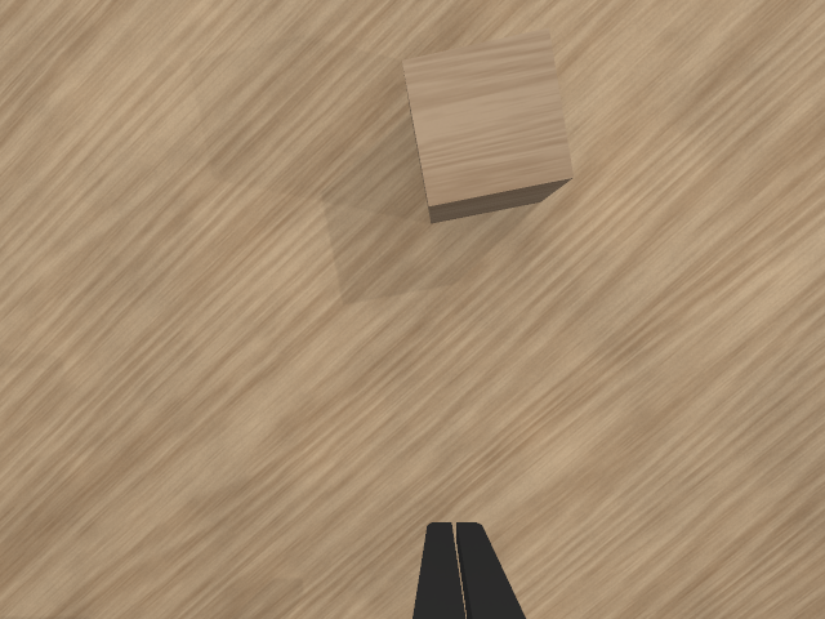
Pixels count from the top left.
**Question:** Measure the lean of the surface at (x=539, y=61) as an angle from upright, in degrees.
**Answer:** 90 deg.

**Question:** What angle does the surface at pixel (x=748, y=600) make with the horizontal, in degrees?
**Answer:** 0 deg.

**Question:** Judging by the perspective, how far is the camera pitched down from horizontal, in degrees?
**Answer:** 85 deg.

